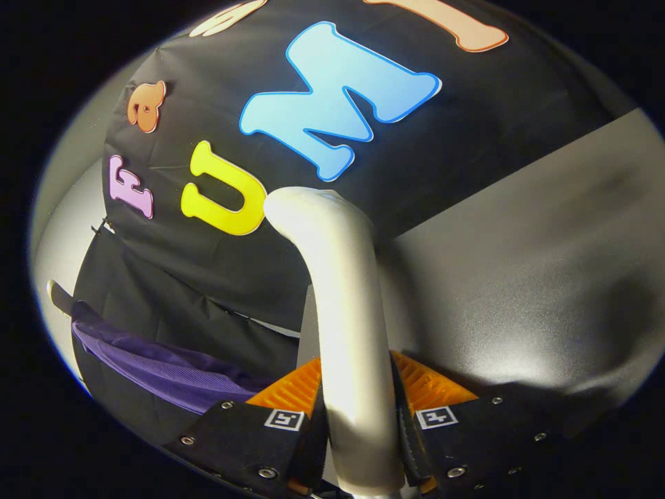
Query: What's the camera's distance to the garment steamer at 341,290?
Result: 11.0 centimeters
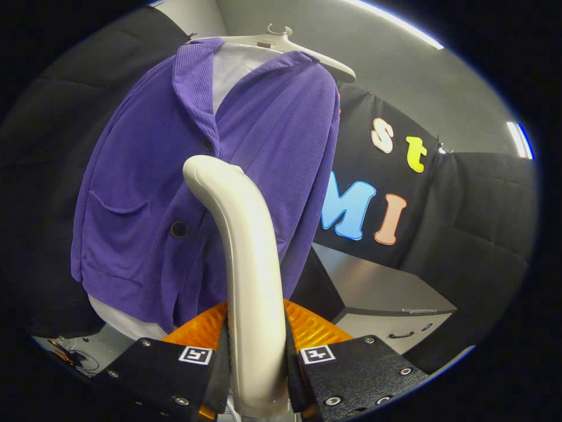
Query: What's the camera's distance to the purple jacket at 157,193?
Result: 21.4 centimeters
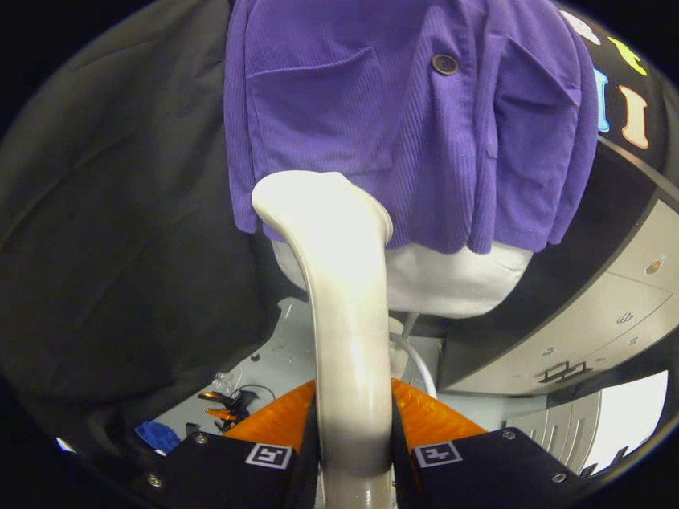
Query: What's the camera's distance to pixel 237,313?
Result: 102.8 centimeters
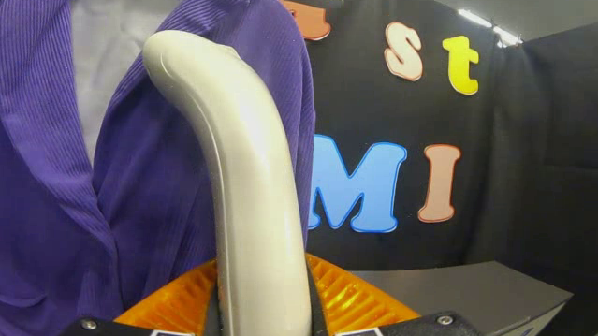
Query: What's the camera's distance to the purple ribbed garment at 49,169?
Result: 15.8 centimeters
